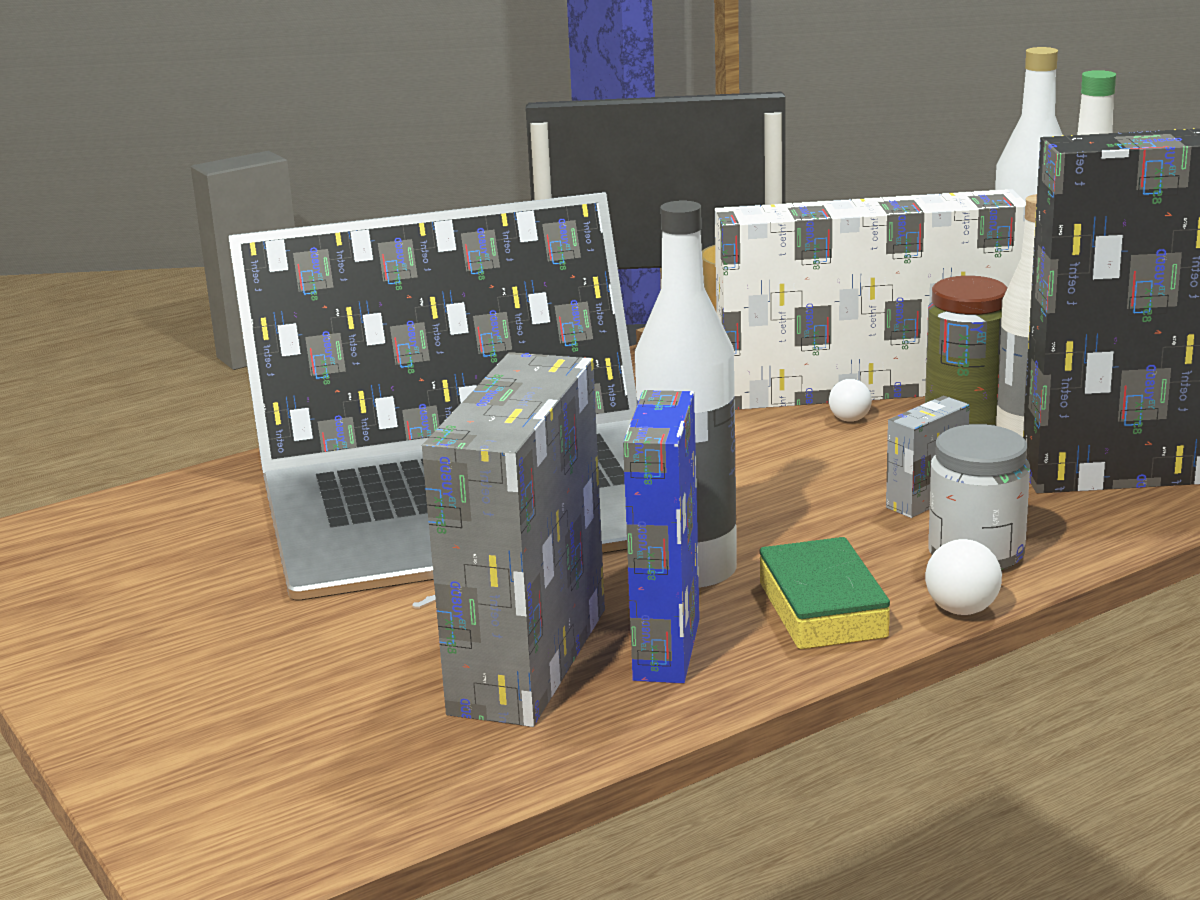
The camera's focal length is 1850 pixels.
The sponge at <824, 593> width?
about 0.08 m

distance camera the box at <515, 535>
about 1.23 m

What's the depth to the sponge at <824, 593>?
about 1.38 m

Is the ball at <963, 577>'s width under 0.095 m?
yes

